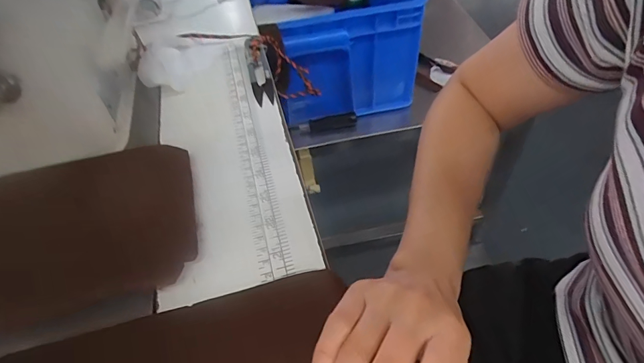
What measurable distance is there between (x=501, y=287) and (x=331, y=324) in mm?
252

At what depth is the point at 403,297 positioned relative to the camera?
0.727 feet

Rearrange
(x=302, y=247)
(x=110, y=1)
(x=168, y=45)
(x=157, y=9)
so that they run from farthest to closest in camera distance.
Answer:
(x=157, y=9)
(x=168, y=45)
(x=110, y=1)
(x=302, y=247)

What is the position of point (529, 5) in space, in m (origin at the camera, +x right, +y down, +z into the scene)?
(0.151, -0.129, 0.292)

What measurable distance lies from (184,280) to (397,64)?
54.7 centimetres

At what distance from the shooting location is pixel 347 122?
72.8 cm

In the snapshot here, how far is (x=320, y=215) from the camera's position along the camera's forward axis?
1157mm

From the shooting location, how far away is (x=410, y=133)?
744mm

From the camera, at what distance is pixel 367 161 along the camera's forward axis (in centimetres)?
112.4

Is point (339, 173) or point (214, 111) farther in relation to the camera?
point (339, 173)

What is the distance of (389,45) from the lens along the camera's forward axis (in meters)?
0.646

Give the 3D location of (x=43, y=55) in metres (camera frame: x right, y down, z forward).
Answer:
(-0.209, -0.095, 0.300)

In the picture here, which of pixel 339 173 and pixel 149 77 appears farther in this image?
pixel 339 173

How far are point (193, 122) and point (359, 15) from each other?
1.118ft

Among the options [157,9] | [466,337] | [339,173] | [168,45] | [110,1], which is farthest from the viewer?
[339,173]

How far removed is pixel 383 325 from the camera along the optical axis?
0.211m

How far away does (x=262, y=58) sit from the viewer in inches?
16.50

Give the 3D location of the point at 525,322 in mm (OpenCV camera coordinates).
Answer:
(185, 128, 363)

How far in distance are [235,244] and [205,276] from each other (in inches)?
1.22

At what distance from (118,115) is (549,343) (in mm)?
426

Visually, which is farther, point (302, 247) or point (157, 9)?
point (157, 9)

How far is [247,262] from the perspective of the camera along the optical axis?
10.52 inches

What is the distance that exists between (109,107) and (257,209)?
0.166m
